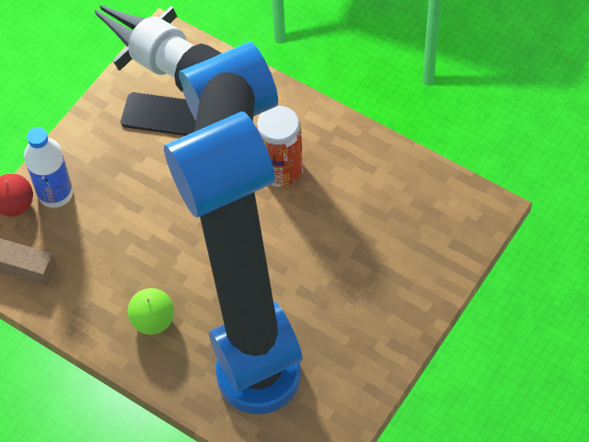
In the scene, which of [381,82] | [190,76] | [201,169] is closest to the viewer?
[201,169]

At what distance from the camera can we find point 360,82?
11.755 ft

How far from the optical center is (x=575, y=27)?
3647mm

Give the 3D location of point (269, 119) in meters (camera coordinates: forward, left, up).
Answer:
(2.305, 0.039, 0.157)

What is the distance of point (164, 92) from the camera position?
2.51 metres

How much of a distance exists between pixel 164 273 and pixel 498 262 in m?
1.19

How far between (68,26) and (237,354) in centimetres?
179.5

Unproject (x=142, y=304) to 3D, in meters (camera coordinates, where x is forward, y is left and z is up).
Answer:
(2.235, 0.228, -0.125)

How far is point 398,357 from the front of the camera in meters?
2.25

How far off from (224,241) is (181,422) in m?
0.43

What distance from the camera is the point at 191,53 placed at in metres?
2.03

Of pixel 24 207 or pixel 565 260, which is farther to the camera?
pixel 565 260

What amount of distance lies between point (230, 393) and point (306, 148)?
46.3cm

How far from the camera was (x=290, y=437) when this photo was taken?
2.19 m

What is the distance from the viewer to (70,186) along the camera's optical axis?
2390mm

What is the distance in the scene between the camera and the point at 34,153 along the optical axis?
2.29 meters

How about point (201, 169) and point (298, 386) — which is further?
point (298, 386)
